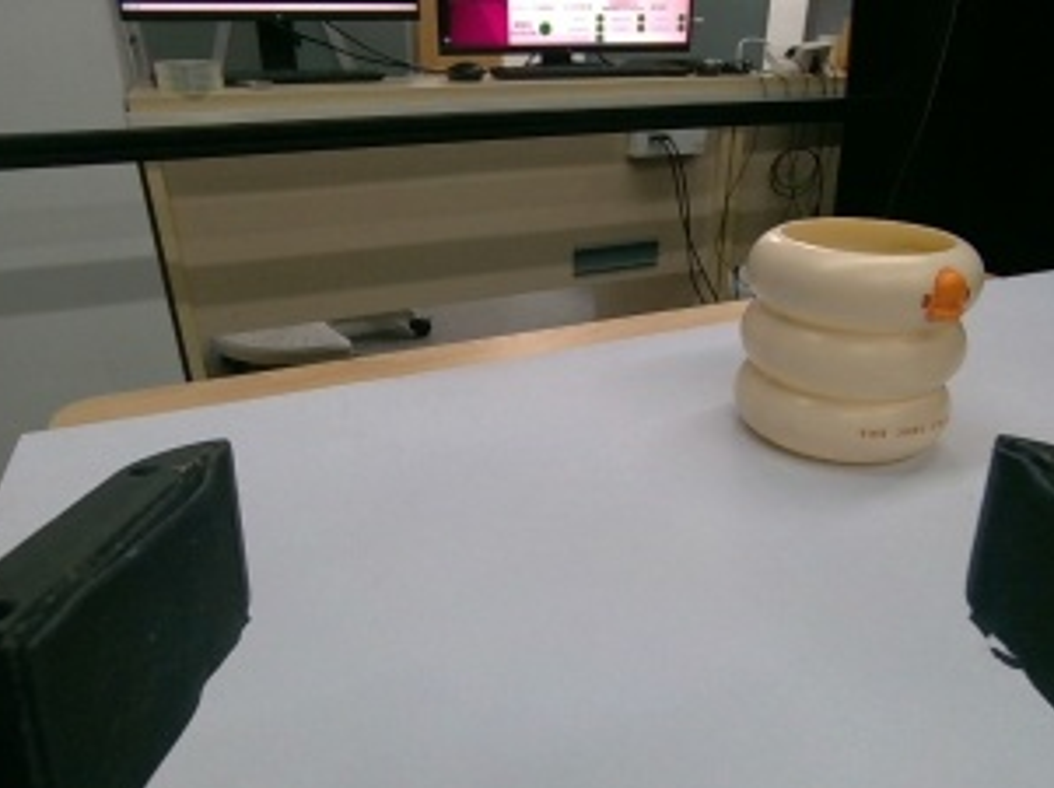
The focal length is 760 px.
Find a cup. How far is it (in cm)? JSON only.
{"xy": [852, 344], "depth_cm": 33.2}
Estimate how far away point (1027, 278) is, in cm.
64.1
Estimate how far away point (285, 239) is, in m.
1.408
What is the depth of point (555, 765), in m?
0.211
